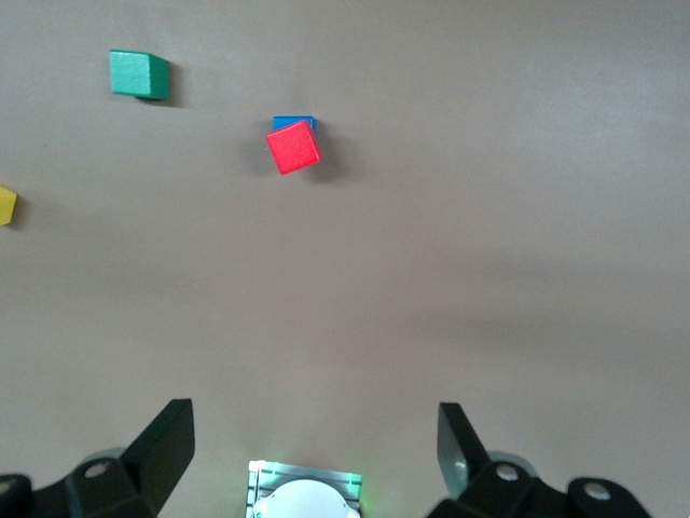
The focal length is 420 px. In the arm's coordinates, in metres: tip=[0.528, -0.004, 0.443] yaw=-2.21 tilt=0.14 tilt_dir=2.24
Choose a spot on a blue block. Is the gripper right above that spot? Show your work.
Blue block: pixel (281, 121)
Going straight down, the gripper lands at: (348, 223)
Offset right in the image ≈ -0.080 m
Offset up in the image ≈ 0.138 m
Image right, in the arm's axes = (cos(yaw), sin(yaw)) = (cos(-2.21), sin(-2.21)) = (-0.597, -0.803)
Image up, in the arm's axes = (-sin(yaw), cos(yaw)) = (0.803, -0.597)
Move = offset right × image right + offset up × image up = -0.080 × (-0.597, -0.803) + 0.138 × (0.803, -0.597) = (0.159, -0.018) m
New position = tip + move = (0.528, -0.004) + (0.159, -0.018) = (0.687, -0.022) m
Length of the move = √(0.159² + (-0.018)²) = 0.160 m
Lined up (within 0.02 m)? 0.160 ≥ 0.02, so no
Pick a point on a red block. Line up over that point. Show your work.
Red block: pixel (293, 145)
Going straight down, the gripper lands at: (348, 223)
Offset right in the image ≈ -0.059 m
Offset up in the image ≈ 0.108 m
Image right, in the arm's axes = (cos(yaw), sin(yaw)) = (cos(-2.21), sin(-2.21)) = (-0.597, -0.803)
Image up, in the arm's axes = (-sin(yaw), cos(yaw)) = (0.803, -0.597)
Move = offset right × image right + offset up × image up = -0.059 × (-0.597, -0.803) + 0.108 × (0.803, -0.597) = (0.122, -0.017) m
New position = tip + move = (0.528, -0.004) + (0.122, -0.017) = (0.650, -0.021) m
Length of the move = √(0.122² + (-0.017)²) = 0.123 m
Lined up to begin with (within 0.02 m)? 0.123 ≥ 0.02, so no
